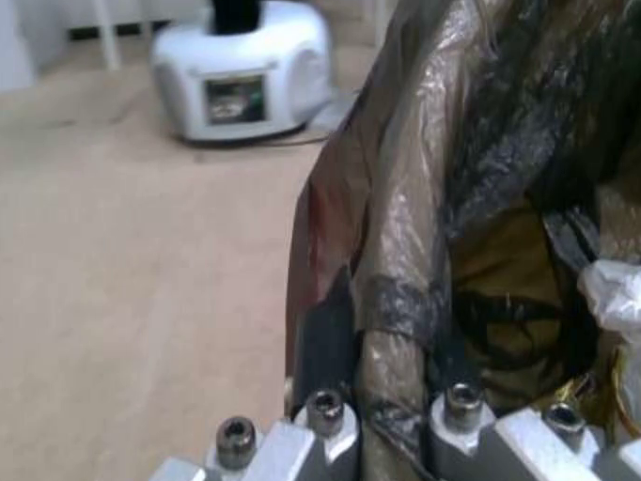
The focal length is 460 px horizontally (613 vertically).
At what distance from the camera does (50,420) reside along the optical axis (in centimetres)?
64.3

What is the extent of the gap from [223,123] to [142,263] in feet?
1.498

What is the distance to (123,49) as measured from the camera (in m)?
2.191

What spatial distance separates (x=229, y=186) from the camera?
44.90 inches

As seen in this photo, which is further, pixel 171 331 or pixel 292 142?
pixel 292 142

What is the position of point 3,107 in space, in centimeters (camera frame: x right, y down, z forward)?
(-113.2, -35.5, 166.0)

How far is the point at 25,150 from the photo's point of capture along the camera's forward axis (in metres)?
1.364

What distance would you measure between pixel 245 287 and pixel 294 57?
1.977 ft

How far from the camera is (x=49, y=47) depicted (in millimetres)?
2180

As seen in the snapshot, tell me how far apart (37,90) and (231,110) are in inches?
40.06

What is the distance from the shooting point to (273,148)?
4.238ft

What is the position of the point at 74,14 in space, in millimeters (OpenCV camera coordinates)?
(-1220, -840, 2329)

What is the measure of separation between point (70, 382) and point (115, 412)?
0.099 metres

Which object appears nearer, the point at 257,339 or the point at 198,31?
the point at 257,339

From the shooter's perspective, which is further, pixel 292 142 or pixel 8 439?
pixel 292 142

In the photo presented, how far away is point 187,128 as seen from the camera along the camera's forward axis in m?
1.287

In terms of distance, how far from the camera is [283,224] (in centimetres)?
100.0

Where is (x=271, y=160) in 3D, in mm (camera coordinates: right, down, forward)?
(-132, -160, 1241)

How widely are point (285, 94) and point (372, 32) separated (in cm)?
112.6

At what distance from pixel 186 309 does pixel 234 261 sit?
0.133 m

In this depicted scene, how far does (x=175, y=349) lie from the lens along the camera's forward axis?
736 millimetres
